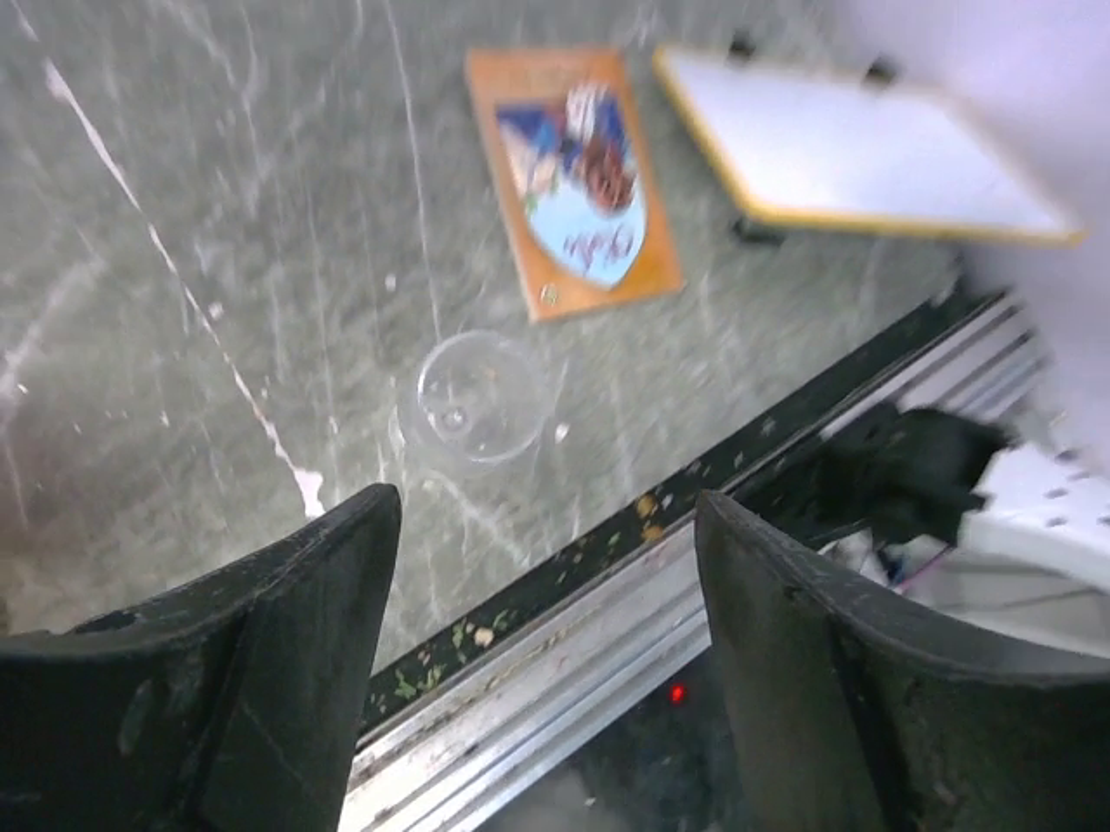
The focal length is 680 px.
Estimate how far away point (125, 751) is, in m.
0.061
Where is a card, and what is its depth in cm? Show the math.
Location: (583, 217)
Edge pixels: (538, 49), (608, 305)
Span in the image = √((608 - 538)² + (305 - 49)²) = 265 px
Physical span ≈ 20.1 cm
Distance from the camera = focal length · physical span / span in the image = 680 · 20.1 / 265 = 51.6 cm
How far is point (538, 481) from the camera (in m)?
0.488
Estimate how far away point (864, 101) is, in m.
0.567
